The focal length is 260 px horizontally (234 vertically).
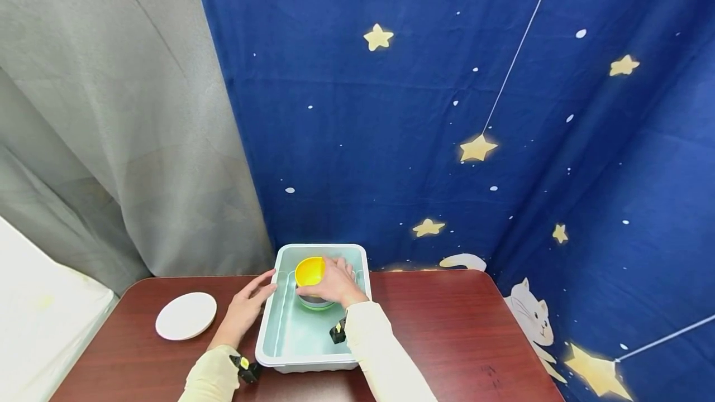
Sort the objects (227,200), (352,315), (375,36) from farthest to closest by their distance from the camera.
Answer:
(227,200), (352,315), (375,36)

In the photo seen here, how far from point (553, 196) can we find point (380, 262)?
452 millimetres

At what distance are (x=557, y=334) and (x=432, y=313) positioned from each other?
10.26 inches

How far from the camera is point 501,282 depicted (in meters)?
0.76

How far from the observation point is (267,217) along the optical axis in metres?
0.58

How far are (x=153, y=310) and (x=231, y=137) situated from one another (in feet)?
1.71

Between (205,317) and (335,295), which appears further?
(205,317)

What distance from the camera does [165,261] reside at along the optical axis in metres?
0.66

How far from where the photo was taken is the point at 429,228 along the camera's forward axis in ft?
2.16

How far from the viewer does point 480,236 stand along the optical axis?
0.71 meters

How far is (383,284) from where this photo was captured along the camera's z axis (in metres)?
0.76

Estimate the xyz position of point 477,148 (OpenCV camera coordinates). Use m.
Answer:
(0.219, -0.112, 0.512)

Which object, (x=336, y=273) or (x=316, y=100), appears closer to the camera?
(x=316, y=100)

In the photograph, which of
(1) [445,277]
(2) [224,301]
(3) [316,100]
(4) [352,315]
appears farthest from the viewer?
(1) [445,277]

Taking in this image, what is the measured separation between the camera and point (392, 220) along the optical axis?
62.2 cm

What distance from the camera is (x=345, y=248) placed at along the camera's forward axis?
0.66 m

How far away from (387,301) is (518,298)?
1.101 feet

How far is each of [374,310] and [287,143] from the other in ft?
1.22

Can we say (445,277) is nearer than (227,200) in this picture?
No

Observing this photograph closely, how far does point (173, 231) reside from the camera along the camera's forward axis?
22.97 inches

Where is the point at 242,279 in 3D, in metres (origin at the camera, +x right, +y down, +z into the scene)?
(-0.326, 0.236, 0.708)

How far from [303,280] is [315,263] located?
55 mm

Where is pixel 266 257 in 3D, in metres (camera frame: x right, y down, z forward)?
(-0.250, 0.163, 0.676)
